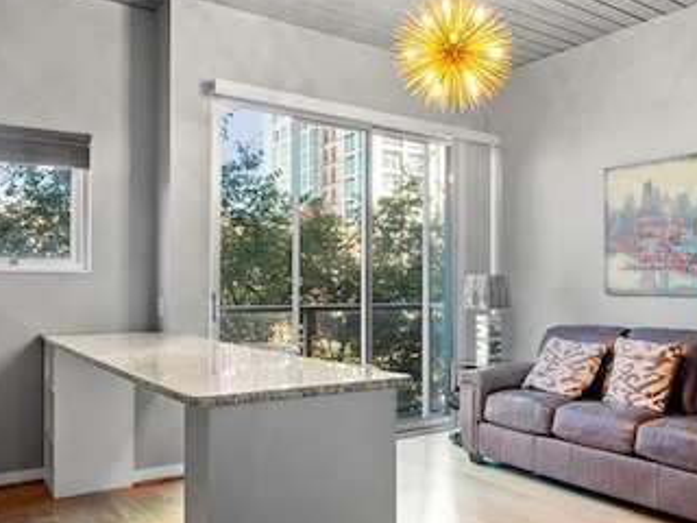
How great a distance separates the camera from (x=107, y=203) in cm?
435

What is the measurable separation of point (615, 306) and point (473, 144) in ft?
5.82

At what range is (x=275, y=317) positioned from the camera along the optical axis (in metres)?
4.56

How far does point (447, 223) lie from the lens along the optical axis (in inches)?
209

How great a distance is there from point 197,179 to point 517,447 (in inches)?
97.0

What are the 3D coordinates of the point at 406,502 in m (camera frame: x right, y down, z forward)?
(0.30, 1.25, 3.49)

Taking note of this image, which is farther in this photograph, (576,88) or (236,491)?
(576,88)

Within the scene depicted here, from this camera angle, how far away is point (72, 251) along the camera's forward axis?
14.1 ft

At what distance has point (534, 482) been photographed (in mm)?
3782

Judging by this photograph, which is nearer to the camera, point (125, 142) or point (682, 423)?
point (682, 423)

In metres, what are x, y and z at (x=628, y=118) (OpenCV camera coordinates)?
(1.85, -0.94, 4.39)

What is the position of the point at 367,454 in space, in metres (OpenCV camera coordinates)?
(0.06, 0.59, 2.07)

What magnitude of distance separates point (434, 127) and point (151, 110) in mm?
1978

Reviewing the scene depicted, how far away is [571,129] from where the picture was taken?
481cm

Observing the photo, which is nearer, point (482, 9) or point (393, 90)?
point (482, 9)

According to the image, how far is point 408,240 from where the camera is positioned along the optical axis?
16.9ft

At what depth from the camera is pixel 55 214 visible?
169 inches

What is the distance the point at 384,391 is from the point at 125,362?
108 centimetres

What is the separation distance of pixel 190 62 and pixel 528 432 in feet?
9.62

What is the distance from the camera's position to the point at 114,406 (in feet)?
12.9

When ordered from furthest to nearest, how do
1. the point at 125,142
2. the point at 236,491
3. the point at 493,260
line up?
the point at 493,260 → the point at 125,142 → the point at 236,491

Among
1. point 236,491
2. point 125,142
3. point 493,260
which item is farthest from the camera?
point 493,260

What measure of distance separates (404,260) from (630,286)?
64.9 inches
